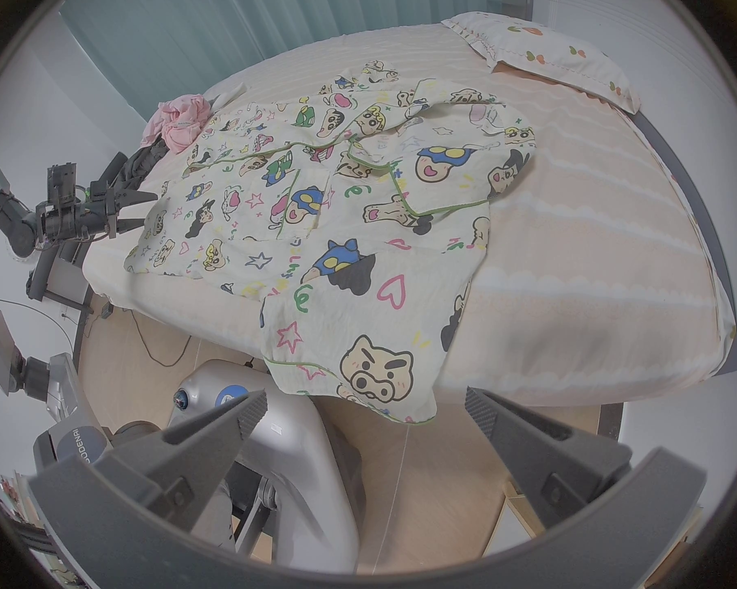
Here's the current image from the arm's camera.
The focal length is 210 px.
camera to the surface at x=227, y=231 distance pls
Roughly 8.3 in.
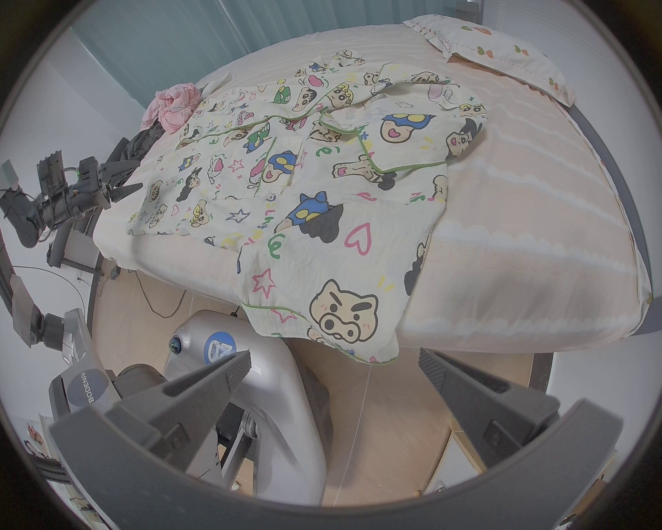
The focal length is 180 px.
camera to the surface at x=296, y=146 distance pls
Roughly 7.0 in.
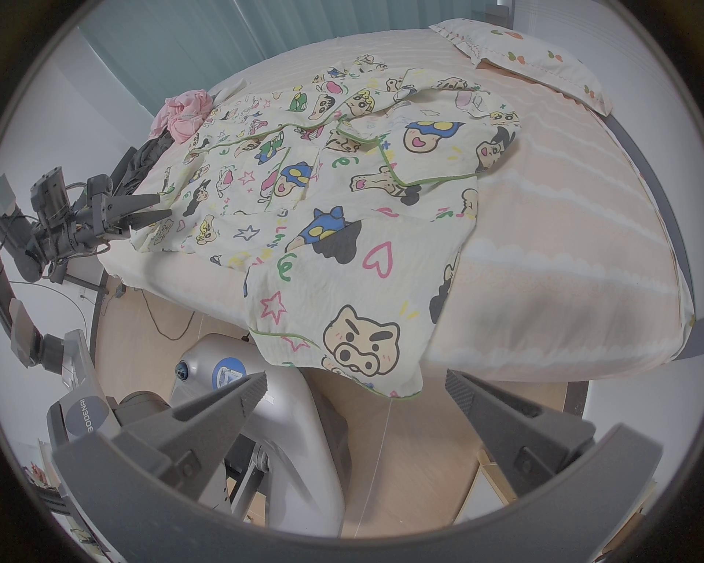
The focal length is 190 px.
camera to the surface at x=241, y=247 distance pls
Roughly 6.2 in.
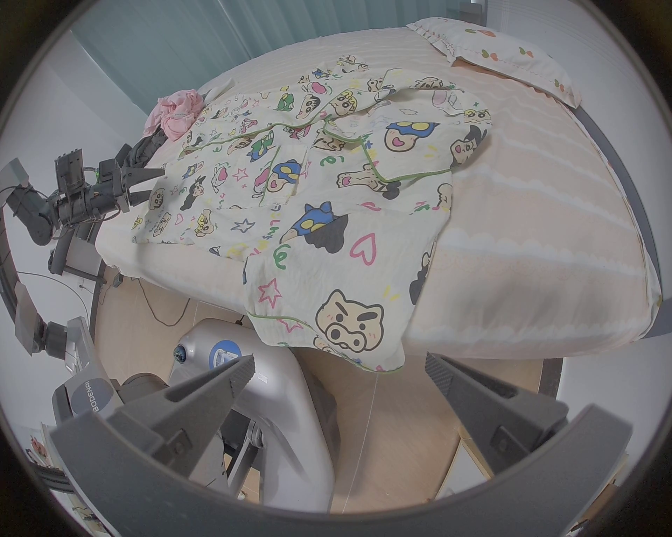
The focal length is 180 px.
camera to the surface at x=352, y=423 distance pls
Roughly 17.7 in.
